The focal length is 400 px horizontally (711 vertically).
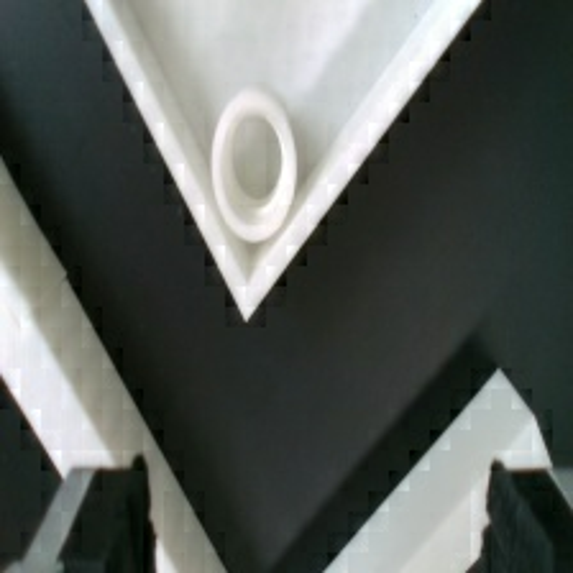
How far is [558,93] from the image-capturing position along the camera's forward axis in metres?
0.186

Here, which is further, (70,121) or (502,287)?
(502,287)

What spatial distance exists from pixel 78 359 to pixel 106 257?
0.029 meters

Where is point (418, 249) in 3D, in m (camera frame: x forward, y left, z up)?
(0.195, -0.061, 0.009)

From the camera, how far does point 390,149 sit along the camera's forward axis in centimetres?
18.6

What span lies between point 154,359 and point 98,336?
27 millimetres

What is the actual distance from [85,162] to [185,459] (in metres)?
0.093

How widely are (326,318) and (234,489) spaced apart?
0.232ft

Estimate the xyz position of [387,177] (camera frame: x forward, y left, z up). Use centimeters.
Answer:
(18.9, -4.5, 2.7)

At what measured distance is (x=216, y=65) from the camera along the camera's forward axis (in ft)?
0.581

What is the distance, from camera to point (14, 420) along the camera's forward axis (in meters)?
0.200

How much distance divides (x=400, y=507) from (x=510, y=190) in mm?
102

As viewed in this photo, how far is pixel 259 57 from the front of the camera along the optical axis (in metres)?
0.177

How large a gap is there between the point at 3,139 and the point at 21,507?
4.16 inches

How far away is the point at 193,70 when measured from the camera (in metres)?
0.177

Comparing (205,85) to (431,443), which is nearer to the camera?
(205,85)

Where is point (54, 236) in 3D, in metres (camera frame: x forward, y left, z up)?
(0.187, 0.108, 0.012)

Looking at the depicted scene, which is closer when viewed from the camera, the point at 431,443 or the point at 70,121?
the point at 70,121

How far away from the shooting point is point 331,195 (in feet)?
0.521

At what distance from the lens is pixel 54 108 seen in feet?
0.583

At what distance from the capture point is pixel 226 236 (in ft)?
0.532
